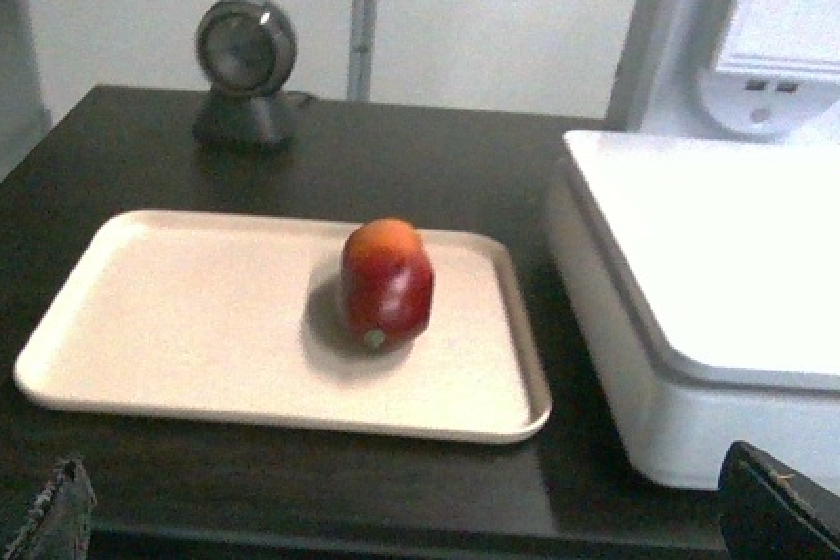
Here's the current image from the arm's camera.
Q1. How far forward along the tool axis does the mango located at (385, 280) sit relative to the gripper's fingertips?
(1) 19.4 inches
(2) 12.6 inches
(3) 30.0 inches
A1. (2)

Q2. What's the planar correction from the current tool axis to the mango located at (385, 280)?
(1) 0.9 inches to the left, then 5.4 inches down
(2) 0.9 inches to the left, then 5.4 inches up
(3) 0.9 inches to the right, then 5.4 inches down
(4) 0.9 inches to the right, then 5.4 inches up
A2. (3)

